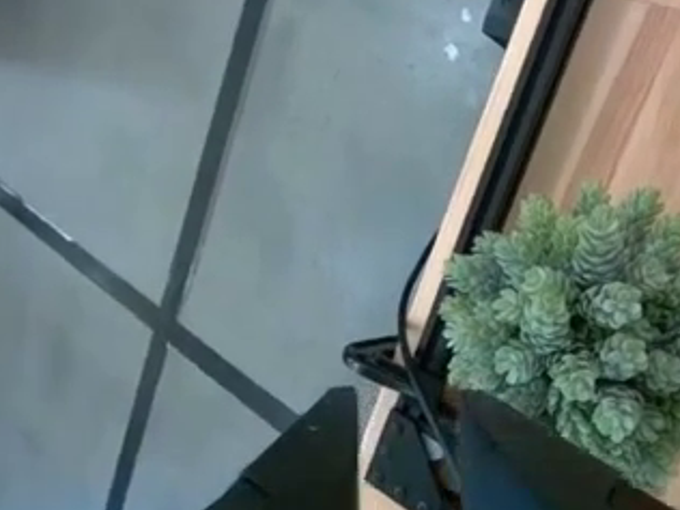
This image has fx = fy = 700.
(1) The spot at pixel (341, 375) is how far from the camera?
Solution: 5.2ft
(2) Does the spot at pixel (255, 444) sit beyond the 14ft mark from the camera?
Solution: No
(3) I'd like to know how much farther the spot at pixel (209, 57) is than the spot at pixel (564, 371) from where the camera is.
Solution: 5.0ft
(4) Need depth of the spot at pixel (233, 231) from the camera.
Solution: 5.8ft
